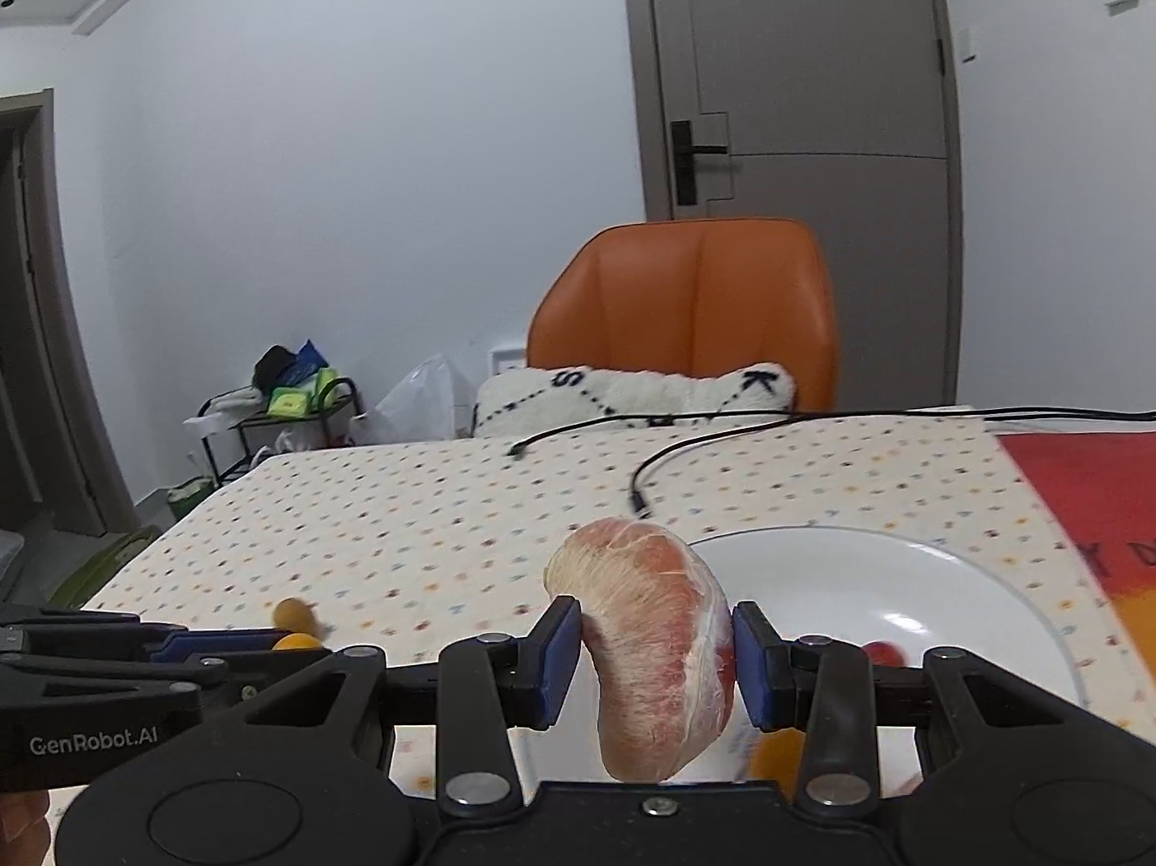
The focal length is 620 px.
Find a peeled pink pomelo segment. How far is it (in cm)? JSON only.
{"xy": [657, 632], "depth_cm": 12.1}
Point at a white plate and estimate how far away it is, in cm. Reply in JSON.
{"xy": [845, 584], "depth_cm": 28.0}
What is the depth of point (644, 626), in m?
0.123
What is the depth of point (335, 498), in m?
0.471
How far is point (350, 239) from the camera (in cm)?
166.0
